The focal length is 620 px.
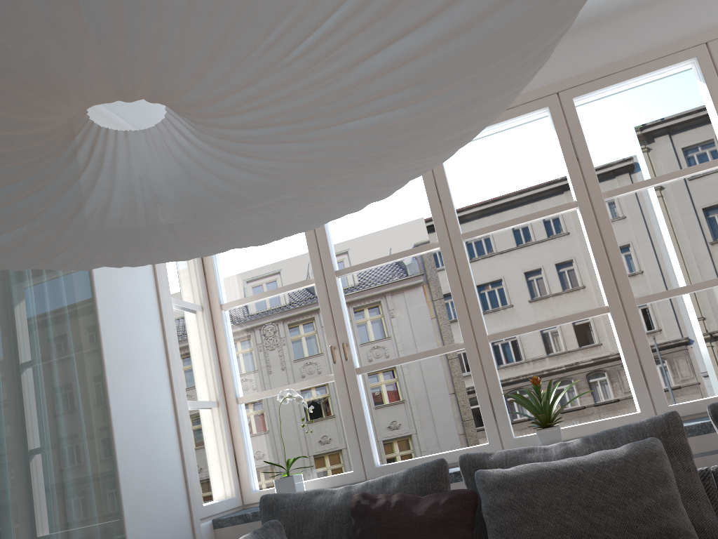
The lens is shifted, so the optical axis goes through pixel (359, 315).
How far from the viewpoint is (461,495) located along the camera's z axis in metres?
2.25

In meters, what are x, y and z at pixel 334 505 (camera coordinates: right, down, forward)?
(-0.10, 0.75, 2.46)

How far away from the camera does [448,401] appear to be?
192 ft

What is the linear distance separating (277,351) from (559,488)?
207ft

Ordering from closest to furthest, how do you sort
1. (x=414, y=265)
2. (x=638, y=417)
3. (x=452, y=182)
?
(x=638, y=417)
(x=452, y=182)
(x=414, y=265)

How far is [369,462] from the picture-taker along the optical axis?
3.09m

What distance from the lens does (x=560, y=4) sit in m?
0.86

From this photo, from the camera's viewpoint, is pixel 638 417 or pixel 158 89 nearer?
pixel 158 89

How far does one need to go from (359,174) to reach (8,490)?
5.19 ft

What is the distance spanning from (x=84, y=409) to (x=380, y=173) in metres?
1.72

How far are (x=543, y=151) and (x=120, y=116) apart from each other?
2585 cm

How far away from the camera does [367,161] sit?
1037mm

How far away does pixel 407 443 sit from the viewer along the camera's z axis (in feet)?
195

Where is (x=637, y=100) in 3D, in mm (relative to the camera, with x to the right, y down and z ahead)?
(10844, -8424, 24186)

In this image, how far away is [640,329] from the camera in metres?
2.82

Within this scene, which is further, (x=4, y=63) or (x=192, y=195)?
(x=192, y=195)

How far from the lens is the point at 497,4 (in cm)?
77

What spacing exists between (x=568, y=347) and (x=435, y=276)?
13.8 metres

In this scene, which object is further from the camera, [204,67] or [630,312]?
[630,312]

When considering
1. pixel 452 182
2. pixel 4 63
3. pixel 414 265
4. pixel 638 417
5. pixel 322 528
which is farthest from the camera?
pixel 414 265

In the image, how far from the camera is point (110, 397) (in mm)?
2481

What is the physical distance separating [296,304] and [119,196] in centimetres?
6365

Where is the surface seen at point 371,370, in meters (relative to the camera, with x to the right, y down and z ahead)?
(0.07, 0.28, 3.17)
